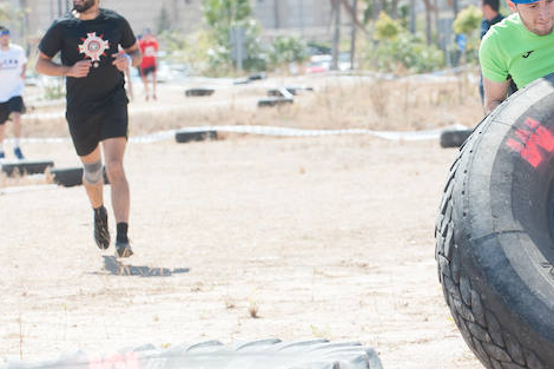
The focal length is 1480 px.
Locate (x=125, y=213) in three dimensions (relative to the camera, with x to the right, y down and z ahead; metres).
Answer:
(-0.99, 0.19, 9.76)

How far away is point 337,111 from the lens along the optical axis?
2477cm

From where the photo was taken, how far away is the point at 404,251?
31.8 feet

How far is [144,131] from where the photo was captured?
24.6 meters

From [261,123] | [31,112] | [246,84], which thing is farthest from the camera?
[246,84]

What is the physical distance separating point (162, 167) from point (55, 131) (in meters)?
8.34

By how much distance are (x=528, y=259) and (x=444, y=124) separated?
18.3 m

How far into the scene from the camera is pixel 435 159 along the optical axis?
1667 centimetres

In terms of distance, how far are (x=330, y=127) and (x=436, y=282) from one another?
14.9m

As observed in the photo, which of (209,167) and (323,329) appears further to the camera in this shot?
(209,167)

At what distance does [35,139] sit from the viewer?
23.8 metres

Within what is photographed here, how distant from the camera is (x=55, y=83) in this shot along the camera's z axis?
42794mm

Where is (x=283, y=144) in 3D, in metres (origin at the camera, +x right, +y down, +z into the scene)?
(0.09, -0.56, 20.62)

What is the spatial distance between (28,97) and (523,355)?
3778 cm

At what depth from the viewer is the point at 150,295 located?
8.34 metres

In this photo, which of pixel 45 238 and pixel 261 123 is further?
pixel 261 123

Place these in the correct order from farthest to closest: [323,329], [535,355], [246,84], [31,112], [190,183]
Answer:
[246,84]
[31,112]
[190,183]
[323,329]
[535,355]

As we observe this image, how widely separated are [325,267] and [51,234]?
2996mm

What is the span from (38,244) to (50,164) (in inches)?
234

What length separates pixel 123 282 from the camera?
885 centimetres

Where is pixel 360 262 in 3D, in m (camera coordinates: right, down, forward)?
(0.52, 0.49, 9.32)

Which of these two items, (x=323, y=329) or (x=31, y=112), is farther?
(x=31, y=112)

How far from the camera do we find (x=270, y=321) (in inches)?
286
